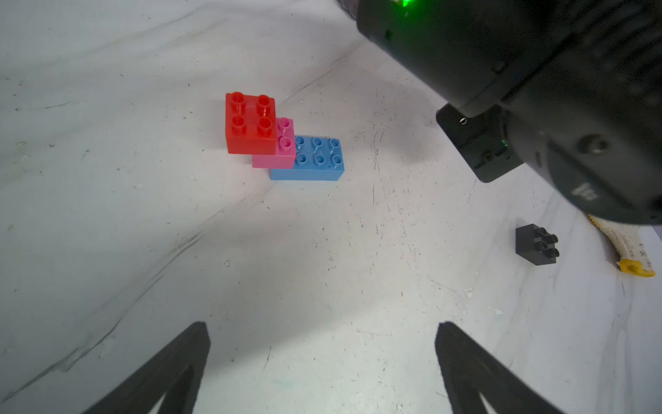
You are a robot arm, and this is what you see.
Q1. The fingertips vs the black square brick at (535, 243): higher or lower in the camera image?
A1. The fingertips are lower in the camera image.

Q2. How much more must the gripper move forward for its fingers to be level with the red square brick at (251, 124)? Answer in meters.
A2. 0.094 meters or so.

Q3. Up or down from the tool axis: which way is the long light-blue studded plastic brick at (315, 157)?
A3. It's up in the gripper's frame.

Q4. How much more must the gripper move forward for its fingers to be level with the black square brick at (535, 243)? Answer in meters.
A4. 0.144 meters or so.

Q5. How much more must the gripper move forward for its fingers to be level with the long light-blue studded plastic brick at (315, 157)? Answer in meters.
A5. 0.130 meters or so.

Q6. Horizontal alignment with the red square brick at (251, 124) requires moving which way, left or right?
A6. I'd say left.

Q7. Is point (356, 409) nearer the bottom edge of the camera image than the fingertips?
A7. Yes.

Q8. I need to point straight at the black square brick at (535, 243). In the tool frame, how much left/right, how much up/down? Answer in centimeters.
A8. You'd move 22.9 centimeters to the right and 6.2 centimeters down.

